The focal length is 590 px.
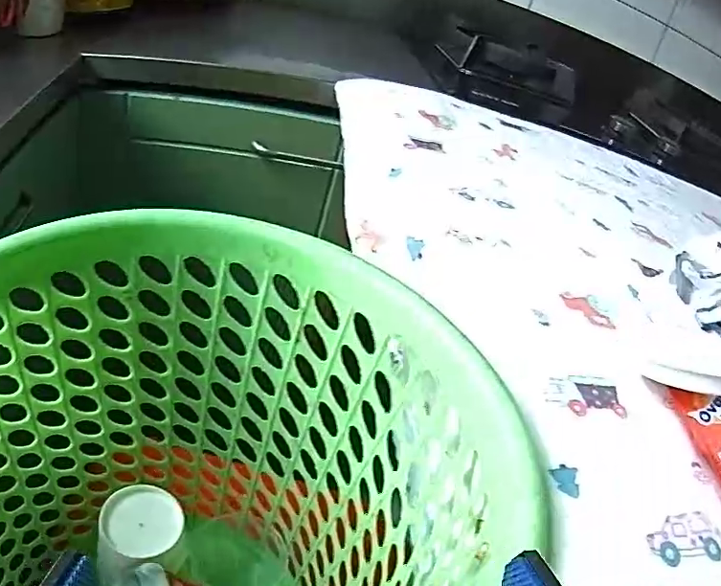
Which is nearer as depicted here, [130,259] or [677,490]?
[677,490]

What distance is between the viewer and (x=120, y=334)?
0.309 m

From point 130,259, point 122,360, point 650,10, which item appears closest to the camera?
point 130,259

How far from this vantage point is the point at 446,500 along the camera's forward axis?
0.825 ft

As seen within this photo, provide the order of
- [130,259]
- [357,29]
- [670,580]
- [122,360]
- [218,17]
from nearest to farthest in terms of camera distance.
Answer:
[670,580] < [130,259] < [122,360] < [218,17] < [357,29]

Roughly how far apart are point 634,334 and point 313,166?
46.8cm

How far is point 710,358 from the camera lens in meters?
0.257

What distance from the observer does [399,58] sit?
855 mm

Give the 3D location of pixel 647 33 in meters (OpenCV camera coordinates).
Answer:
(0.655, -0.616, 1.144)

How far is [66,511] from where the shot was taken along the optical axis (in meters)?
0.329

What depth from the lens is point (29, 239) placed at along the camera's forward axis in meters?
0.246

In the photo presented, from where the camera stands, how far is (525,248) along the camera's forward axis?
0.394 m

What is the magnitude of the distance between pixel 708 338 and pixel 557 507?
15.7 centimetres

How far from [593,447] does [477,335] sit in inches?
3.22

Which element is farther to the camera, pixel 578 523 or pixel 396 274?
pixel 396 274

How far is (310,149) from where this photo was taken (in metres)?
0.705

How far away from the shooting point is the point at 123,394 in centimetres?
32.9

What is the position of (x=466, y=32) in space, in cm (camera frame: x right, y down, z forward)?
(18.0, -43.5, 90.1)

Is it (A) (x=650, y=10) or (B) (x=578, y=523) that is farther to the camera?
(A) (x=650, y=10)

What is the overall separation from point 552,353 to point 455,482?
0.098 metres

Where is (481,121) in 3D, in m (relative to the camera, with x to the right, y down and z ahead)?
(0.134, -0.193, 0.627)

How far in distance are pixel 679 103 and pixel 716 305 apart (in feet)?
3.809
